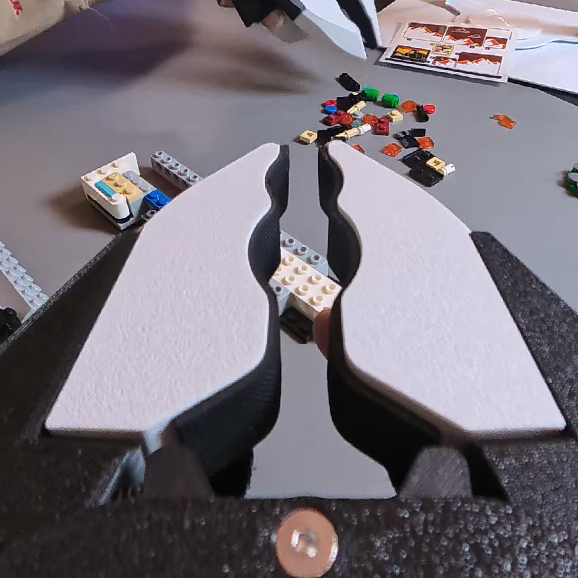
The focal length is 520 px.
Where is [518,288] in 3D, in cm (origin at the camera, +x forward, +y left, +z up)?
(8.4, -3.7, 0.1)

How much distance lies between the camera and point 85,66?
0.392 m

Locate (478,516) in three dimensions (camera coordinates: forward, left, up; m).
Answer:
(0.057, -0.019, -0.021)

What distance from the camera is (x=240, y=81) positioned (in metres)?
0.370

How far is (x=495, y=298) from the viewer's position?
0.083 metres

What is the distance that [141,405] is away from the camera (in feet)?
0.234

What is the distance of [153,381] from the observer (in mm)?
74

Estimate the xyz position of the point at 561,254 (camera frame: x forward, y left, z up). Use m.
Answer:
(0.248, -0.132, 0.020)

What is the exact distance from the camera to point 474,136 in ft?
1.032

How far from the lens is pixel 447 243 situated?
0.092 metres

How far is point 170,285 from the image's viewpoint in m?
0.086

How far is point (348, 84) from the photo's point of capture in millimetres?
355
